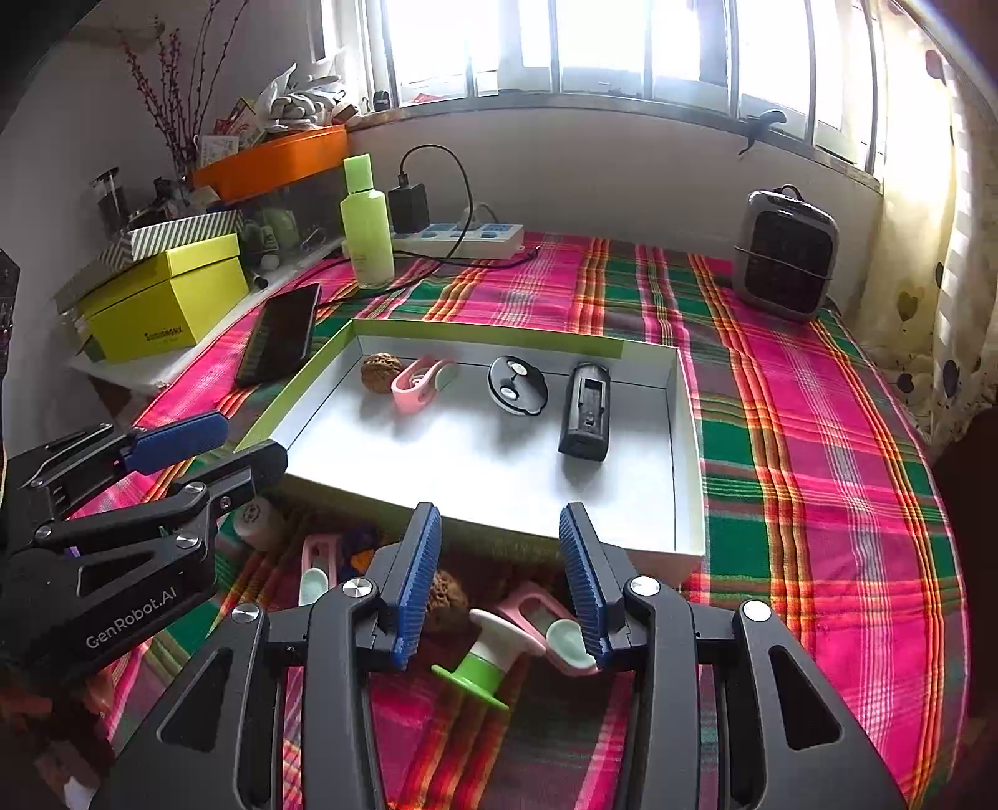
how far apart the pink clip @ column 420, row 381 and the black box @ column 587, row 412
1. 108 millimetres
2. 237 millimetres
1. 108 millimetres
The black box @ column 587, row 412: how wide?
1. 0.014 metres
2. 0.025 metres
2. 0.025 metres
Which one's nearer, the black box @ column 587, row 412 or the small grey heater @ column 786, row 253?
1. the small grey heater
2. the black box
2. the black box
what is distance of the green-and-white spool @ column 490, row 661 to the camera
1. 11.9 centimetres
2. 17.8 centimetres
1. 11.9 centimetres
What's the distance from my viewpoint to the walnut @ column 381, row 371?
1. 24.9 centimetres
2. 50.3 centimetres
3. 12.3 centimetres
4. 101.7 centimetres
1. 24.9 centimetres
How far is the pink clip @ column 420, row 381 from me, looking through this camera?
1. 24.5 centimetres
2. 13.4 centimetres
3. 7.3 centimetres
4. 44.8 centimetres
1. 24.5 centimetres
